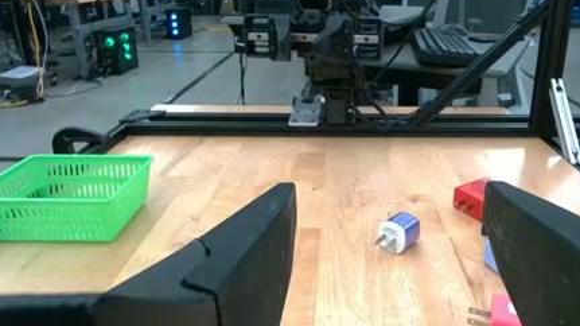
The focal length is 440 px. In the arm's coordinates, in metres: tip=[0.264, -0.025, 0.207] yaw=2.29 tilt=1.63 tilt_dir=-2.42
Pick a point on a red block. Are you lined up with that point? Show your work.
Red block: pixel (468, 197)
Spot straight below the gripper: below the image
Offset right in the image: about 0.136 m
Offset up in the image: about 0.374 m
Image right, in the arm's axes = (cos(yaw), sin(yaw)) = (cos(2.29), sin(2.29)) = (-0.659, 0.752)
Image up, in the arm's axes = (-sin(yaw), cos(yaw)) = (-0.752, -0.659)
Move = offset right * image right + offset up * image up = 0.136 * (-0.659, 0.752) + 0.374 * (-0.752, -0.659) = (-0.371, -0.144) m
New position = tip + move = (0.264, -0.025) + (-0.371, -0.144) = (-0.107, -0.169) m
Distance to move = sqrt((-0.371)^2 + (-0.144)^2) = 0.398 m
Lined up (within 0.02 m)? 0.398 >= 0.02, so no
